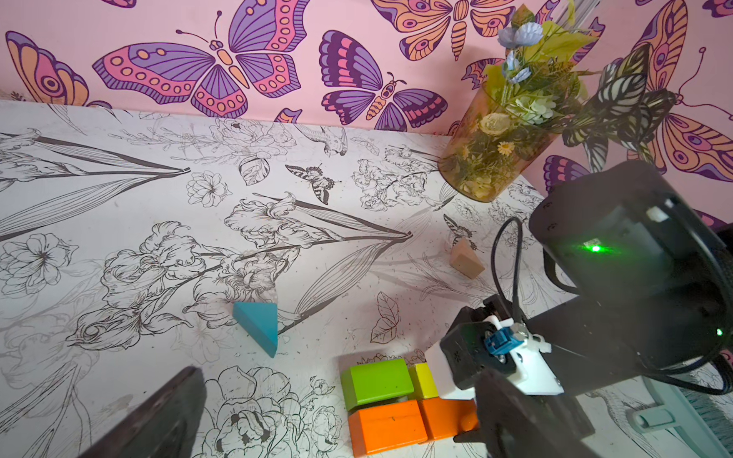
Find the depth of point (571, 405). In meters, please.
About 0.233 meters.

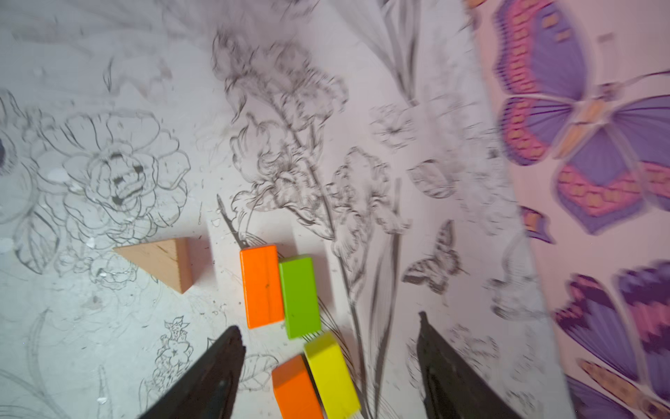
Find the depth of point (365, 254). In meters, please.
About 0.260 meters.

